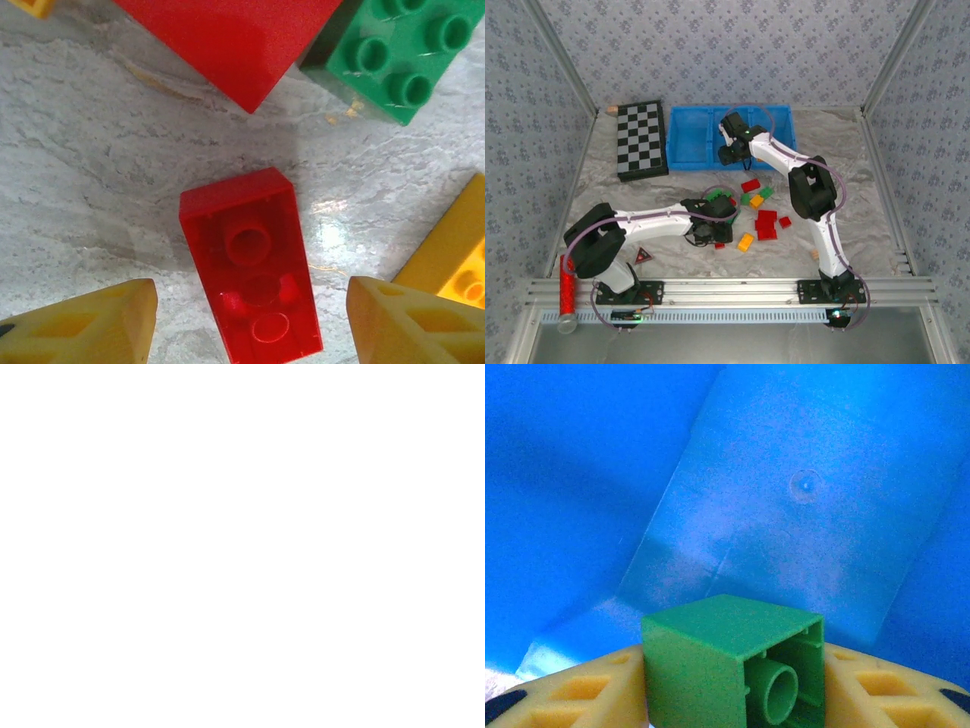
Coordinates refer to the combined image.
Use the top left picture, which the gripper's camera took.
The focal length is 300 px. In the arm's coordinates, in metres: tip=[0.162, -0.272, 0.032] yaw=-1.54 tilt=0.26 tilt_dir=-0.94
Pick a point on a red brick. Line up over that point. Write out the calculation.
Red brick: at (249, 265)
Going straight down, the gripper lands at: (250, 294)
Offset right in the image ≈ -0.001 m
Offset up in the image ≈ 0.011 m
Image right, in the arm's axes = (cos(yaw), sin(yaw)) = (cos(-1.54), sin(-1.54)) = (0.031, -1.000)
Image up, in the arm's axes = (-sin(yaw), cos(yaw)) = (1.000, 0.031)
Move = offset right · image right + offset up · image up = -0.001 · (0.031, -1.000) + 0.011 · (1.000, 0.031) = (0.011, 0.001) m
Target = tip + move = (0.162, -0.272) + (0.011, 0.001) = (0.173, -0.271) m
Distance to move = √(0.011² + 0.001²) = 0.011 m
Lined up to begin with (within 0.02 m)? 0.011 < 0.02, so yes
